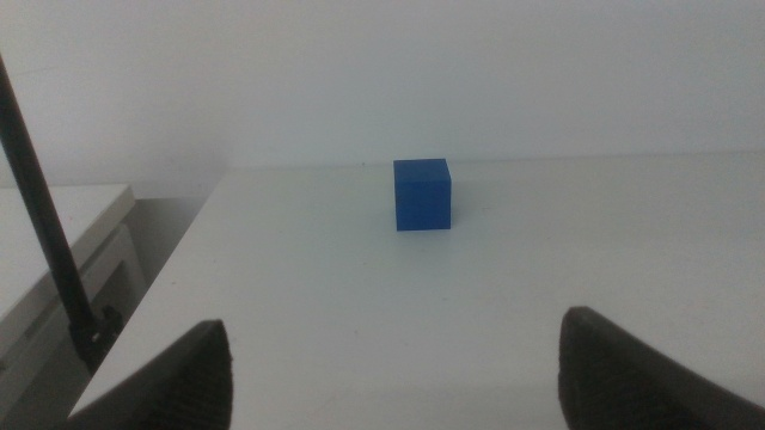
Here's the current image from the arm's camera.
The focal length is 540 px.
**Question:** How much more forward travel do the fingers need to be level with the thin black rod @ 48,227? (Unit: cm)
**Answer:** 32.6cm

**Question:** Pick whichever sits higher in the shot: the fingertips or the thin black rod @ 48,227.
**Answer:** the thin black rod @ 48,227

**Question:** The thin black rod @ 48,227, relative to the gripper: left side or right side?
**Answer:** left

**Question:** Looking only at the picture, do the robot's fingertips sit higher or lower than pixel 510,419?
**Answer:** higher

